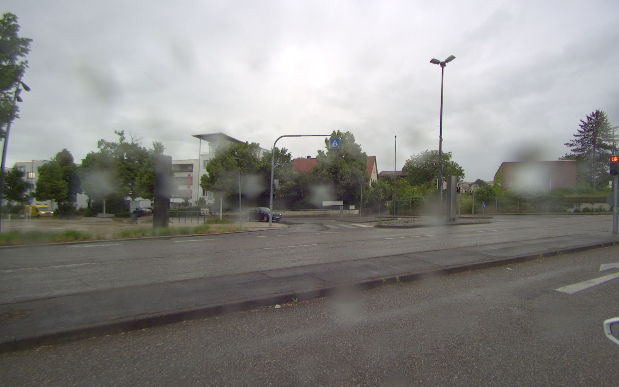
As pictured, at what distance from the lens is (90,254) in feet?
25.3

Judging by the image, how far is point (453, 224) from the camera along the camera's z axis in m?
17.3

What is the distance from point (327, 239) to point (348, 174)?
31897mm

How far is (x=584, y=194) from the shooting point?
38414 millimetres

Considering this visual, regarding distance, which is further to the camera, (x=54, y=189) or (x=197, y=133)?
(x=197, y=133)

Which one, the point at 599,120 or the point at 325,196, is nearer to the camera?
the point at 325,196

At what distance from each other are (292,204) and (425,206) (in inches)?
739

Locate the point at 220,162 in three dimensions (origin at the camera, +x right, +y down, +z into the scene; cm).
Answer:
(-807, -283, 2809)

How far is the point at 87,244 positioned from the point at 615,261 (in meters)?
14.1

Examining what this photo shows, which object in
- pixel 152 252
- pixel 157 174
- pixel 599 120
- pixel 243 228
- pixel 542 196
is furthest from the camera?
pixel 599 120

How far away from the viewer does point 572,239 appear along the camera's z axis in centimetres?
1033

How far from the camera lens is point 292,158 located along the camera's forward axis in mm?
68684

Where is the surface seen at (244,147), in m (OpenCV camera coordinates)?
(-10.40, -7.11, 48.75)

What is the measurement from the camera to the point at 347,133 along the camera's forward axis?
4428 cm

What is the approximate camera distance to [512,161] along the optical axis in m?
71.6

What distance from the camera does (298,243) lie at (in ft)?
32.7

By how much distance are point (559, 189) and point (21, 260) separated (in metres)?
49.5

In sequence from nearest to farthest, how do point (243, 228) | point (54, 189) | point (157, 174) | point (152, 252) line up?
1. point (152, 252)
2. point (243, 228)
3. point (157, 174)
4. point (54, 189)

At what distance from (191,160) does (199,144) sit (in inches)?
374

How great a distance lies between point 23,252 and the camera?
814cm

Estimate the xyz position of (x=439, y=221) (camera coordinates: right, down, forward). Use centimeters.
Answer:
(759, 144, 1885)

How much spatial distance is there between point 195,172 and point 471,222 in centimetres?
6970

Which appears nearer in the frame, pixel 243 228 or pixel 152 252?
pixel 152 252
